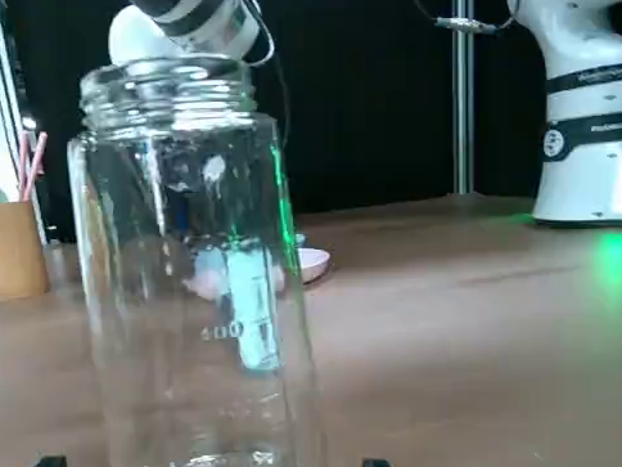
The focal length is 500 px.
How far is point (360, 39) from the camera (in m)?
1.24
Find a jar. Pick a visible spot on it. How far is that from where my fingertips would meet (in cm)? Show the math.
Where the fingertips would meet: at (217, 465), depth ≈ 15.6 cm
Jar: at (197, 323), depth ≈ 15.4 cm
Ahead = object depth - fingertip depth = 15.4 - 15.6 = -0.2 cm
Right of the fingertips ≈ -0.6 cm
Down from the fingertips ≈ -4.4 cm
Total distance = √(ahead² + right² + down²) = √((-0.2)² + (-0.6)² + (-4.4)²) = 4.4 cm
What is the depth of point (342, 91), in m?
1.27
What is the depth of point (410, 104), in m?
1.31
